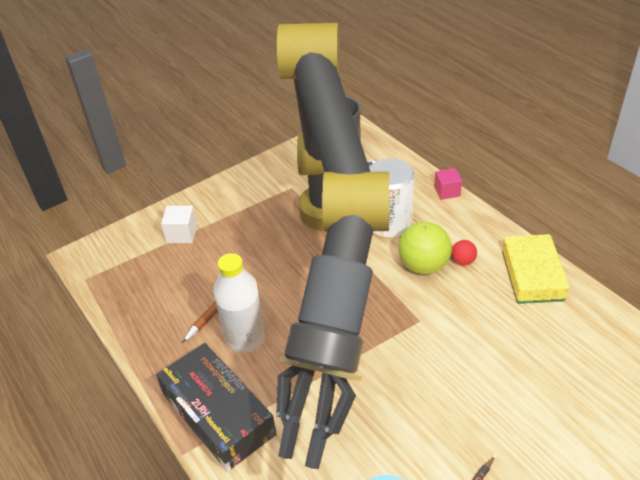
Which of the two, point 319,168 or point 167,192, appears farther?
point 167,192

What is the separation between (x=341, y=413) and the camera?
0.732 metres

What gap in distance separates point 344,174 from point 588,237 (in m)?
1.852

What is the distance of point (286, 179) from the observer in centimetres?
127.5

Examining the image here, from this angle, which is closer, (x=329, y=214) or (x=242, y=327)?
(x=329, y=214)

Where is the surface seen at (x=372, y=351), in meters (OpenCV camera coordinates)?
(0.073, 0.155, 0.997)

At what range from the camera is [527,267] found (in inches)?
41.33

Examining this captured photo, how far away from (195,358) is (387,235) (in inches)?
14.86

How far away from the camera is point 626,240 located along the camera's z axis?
239.7 cm

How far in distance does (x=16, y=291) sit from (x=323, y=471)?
1.814 metres

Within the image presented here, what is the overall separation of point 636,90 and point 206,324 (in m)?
1.994

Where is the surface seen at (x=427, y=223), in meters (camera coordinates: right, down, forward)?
(0.161, -0.025, 1.071)

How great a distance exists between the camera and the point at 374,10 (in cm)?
364.2

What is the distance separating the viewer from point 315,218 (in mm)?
1153

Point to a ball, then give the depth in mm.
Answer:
(464, 252), 1077 mm

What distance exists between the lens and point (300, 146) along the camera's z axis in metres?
1.083

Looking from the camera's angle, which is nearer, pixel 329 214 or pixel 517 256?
pixel 329 214

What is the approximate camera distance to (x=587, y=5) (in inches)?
140.29

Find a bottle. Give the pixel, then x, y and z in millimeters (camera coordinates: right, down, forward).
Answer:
(238, 306), at (-106, 87, 935)
